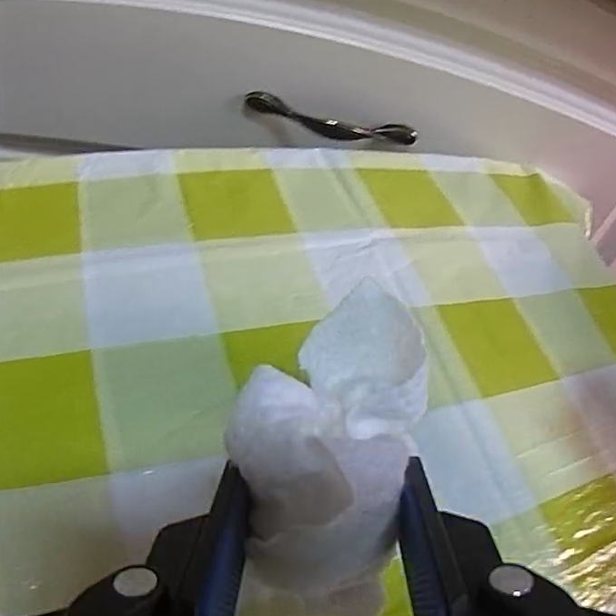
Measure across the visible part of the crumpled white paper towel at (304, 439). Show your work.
True size ~ 3.7 cm
Opposite edges: (228, 422), (406, 462)
Size in the image = sqrt((406 - 228)**2 + (462 - 422)**2) = 182 px
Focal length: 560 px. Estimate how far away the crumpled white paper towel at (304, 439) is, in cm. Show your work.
Distance = focal length * true size / size in the image = 560 * 3.7 / 182 = 11.4 cm
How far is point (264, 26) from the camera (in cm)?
33.5
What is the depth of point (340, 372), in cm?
11.5
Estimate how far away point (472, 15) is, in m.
0.322
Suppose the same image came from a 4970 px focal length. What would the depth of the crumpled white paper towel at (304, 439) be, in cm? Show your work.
Distance = focal length * true size / size in the image = 4970 * 3.7 / 182 = 101.0 cm
